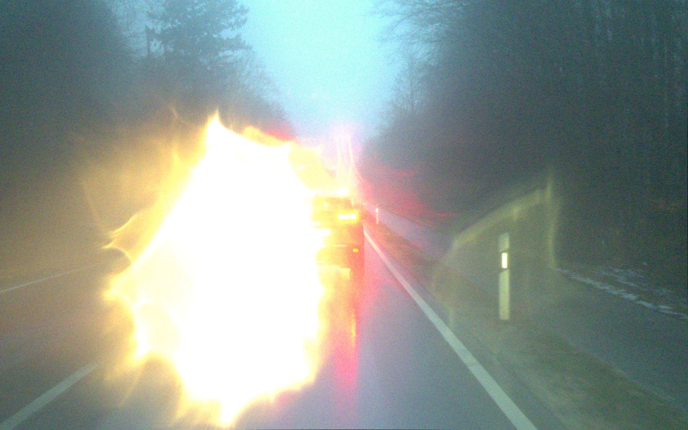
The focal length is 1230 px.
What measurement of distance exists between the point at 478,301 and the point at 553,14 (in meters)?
22.8

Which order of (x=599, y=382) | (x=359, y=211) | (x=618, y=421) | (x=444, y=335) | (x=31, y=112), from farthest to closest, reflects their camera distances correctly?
(x=31, y=112) → (x=359, y=211) → (x=444, y=335) → (x=599, y=382) → (x=618, y=421)

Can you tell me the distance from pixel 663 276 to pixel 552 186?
687 inches

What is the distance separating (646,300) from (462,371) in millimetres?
10679

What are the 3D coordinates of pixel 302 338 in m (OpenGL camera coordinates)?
(-0.66, -2.17, -20.90)

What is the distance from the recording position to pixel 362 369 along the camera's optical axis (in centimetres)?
2082

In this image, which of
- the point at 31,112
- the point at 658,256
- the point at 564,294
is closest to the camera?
the point at 564,294

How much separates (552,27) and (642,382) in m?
30.9

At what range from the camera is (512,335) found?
46.0ft

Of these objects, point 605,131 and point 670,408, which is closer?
point 670,408

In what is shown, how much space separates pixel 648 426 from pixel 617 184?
37911 mm

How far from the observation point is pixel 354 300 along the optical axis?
20.9m

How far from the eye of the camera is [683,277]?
32.1 m

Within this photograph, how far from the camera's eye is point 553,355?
12.0 meters

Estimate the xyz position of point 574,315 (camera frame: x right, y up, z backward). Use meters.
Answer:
(2.81, -1.26, -14.84)

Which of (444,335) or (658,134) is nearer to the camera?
(444,335)

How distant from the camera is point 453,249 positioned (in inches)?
579

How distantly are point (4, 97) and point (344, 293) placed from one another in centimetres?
2132

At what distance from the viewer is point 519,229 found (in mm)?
15000

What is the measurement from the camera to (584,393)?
9735 mm

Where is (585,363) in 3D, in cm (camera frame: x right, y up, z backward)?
(220, -137, -1109)

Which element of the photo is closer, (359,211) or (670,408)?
(670,408)

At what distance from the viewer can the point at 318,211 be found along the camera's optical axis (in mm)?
20827
